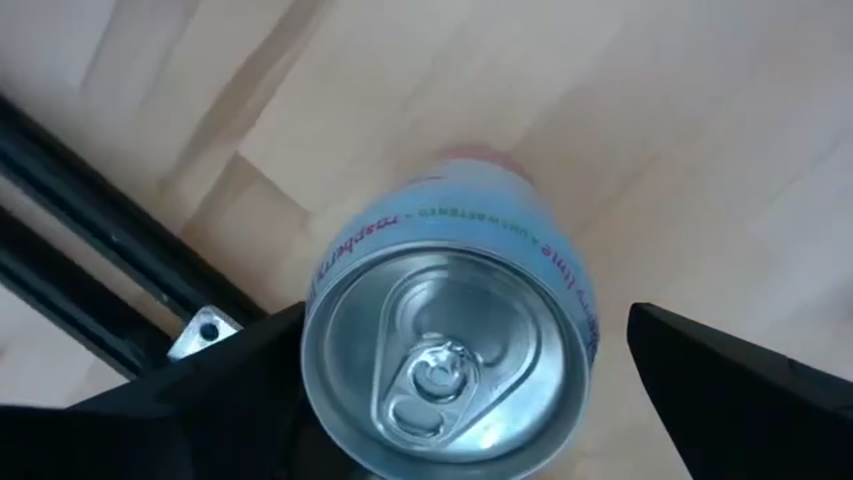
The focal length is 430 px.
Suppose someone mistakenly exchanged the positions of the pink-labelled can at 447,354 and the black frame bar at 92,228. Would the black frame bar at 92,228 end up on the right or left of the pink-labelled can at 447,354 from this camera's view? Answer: Right
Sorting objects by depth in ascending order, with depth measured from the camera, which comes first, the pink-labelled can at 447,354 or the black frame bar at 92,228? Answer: The pink-labelled can
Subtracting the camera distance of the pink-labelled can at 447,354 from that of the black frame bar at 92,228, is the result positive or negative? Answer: Positive
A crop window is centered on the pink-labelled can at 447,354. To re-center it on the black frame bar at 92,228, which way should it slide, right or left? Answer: Left
